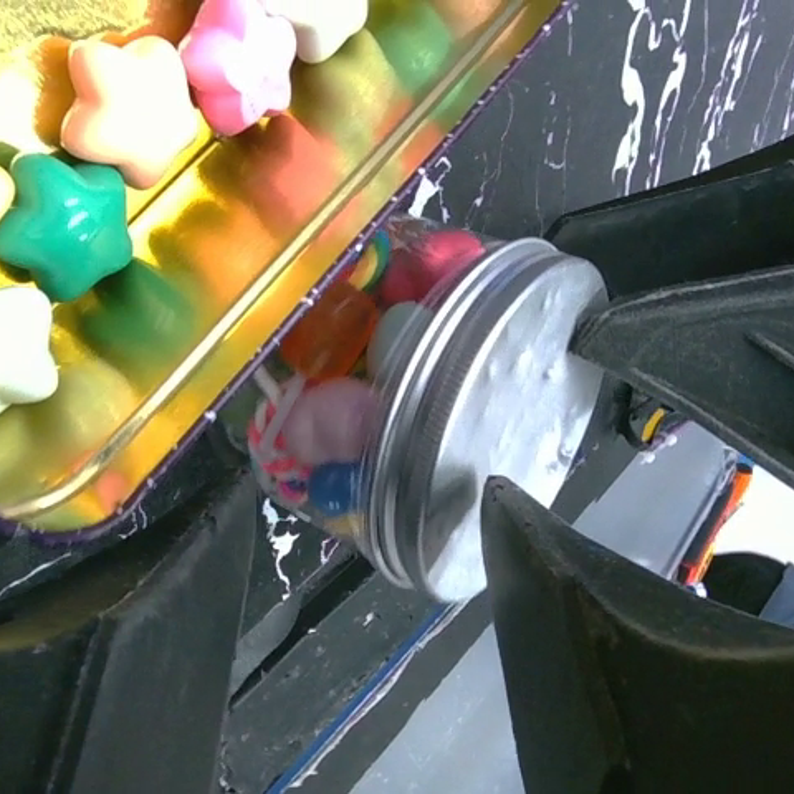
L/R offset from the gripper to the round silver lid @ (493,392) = right 2.5 cm
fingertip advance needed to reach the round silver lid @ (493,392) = 0.9 cm
